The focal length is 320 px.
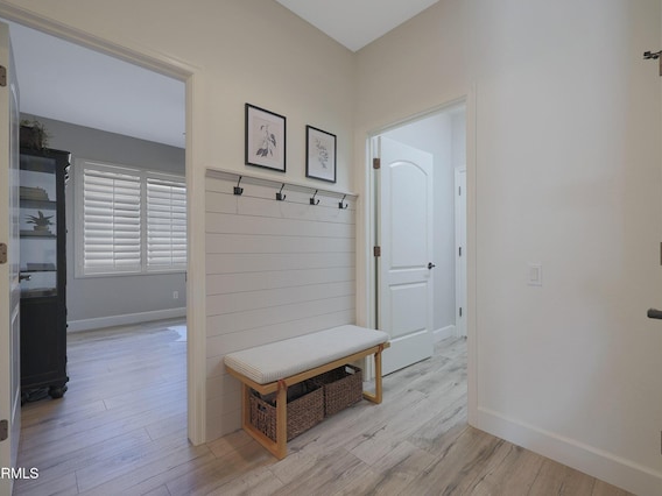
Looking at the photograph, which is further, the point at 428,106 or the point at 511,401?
the point at 428,106

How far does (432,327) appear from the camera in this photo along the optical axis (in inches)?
139

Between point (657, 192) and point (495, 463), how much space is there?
1553mm

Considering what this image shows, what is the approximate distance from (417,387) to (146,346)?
3060mm

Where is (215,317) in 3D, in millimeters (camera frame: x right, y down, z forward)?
(-701, 419, 1929)

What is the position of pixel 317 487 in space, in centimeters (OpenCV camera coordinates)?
(-7, 115, 155)

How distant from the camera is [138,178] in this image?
4.85 meters

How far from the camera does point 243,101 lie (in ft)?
6.83

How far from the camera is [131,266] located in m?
4.84

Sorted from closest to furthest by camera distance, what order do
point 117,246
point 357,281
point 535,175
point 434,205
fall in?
1. point 535,175
2. point 357,281
3. point 434,205
4. point 117,246

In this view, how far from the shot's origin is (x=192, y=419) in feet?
6.19

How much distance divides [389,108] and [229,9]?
1.30 meters

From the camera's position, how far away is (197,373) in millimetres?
1859

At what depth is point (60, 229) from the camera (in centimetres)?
256

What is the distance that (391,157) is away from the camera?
2968 millimetres

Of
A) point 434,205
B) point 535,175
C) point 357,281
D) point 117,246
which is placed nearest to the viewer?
point 535,175

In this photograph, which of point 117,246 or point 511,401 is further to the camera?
point 117,246

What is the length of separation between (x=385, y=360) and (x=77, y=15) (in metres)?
3.01

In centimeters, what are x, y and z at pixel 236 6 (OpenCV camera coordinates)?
(-61, -155, 206)

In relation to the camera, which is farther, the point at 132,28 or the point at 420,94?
the point at 420,94

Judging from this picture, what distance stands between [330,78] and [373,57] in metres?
0.42

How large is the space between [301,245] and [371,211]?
0.77m

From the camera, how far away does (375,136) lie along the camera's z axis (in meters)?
2.80
